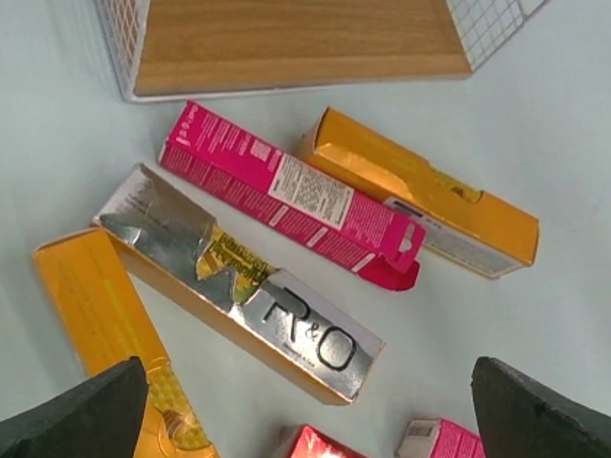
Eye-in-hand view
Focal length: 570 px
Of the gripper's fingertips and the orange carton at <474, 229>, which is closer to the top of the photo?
the orange carton at <474, 229>
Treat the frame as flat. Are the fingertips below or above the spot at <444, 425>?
above
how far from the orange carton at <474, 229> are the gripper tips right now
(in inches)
11.5
